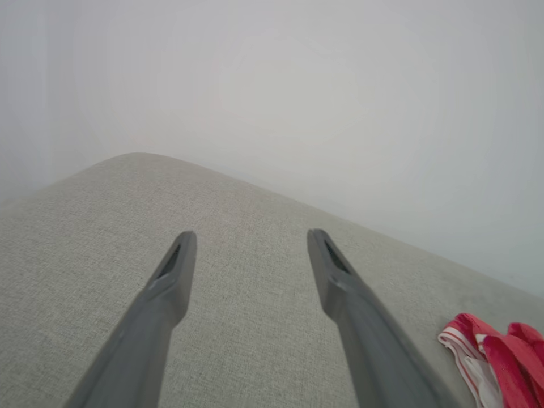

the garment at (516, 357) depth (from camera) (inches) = 9.5
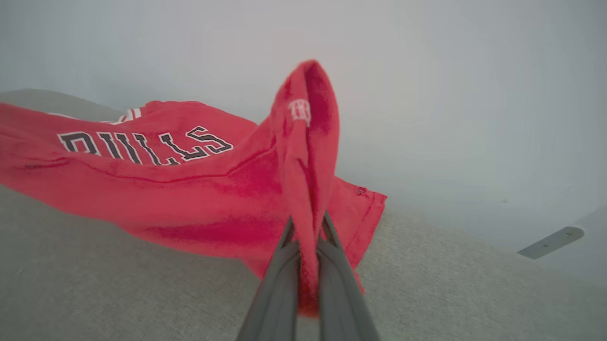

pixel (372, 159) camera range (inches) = 15.2
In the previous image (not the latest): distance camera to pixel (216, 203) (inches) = 15.6
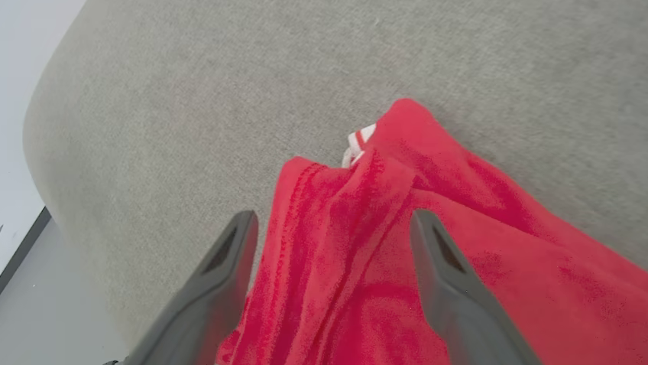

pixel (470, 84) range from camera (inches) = 7.3
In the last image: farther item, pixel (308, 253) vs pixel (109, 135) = pixel (109, 135)
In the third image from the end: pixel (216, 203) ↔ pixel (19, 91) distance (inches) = 25.1
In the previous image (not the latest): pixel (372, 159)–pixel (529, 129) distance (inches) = 7.8
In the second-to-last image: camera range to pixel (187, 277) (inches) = 8.3
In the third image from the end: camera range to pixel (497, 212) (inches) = 25.3
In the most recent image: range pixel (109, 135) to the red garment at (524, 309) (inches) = 13.2
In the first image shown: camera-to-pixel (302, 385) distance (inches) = 8.5
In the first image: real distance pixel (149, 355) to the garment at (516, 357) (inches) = 12.3
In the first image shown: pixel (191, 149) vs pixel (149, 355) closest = pixel (149, 355)
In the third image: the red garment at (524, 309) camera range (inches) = 5.0
